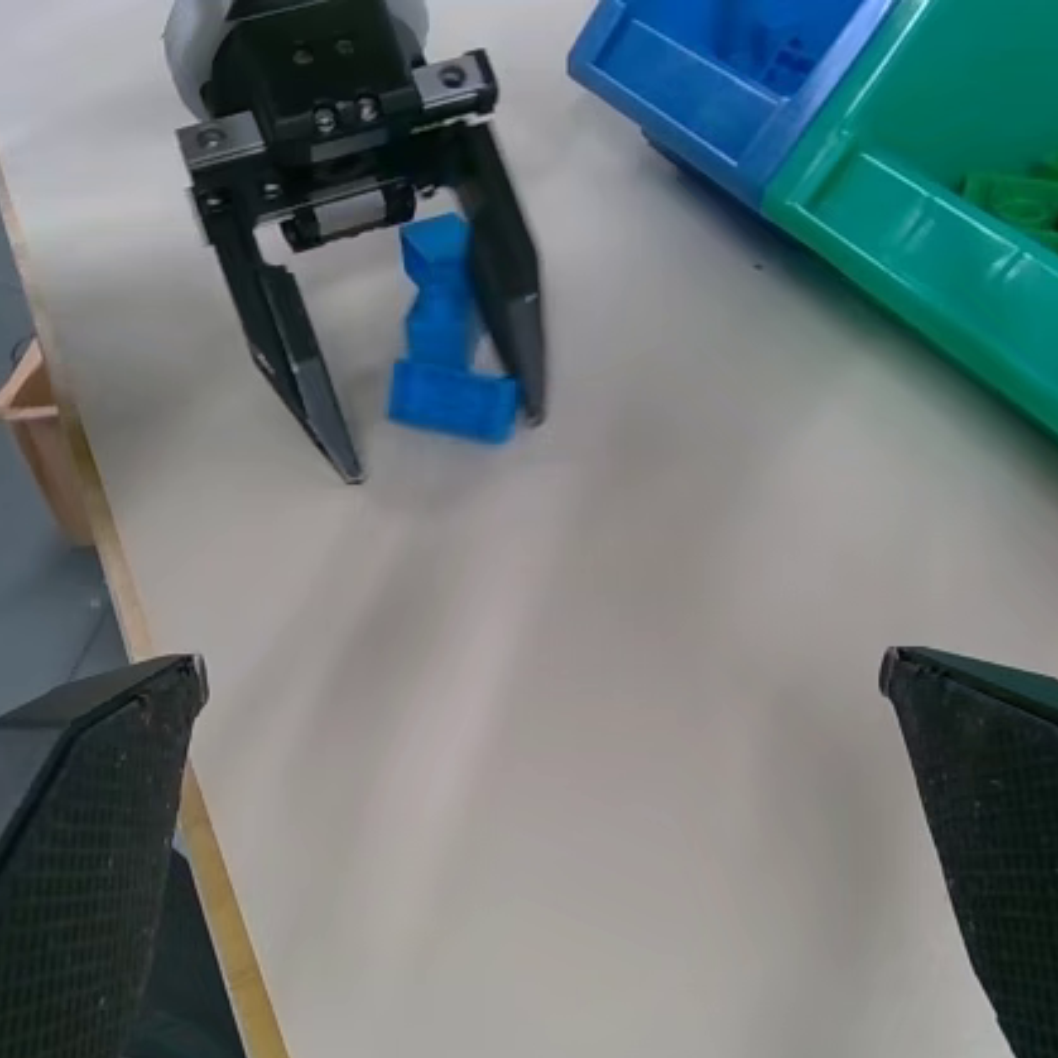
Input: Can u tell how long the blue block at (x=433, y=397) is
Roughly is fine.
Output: ~0.03 m.
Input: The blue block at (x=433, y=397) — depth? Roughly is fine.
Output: ~0.25 m.
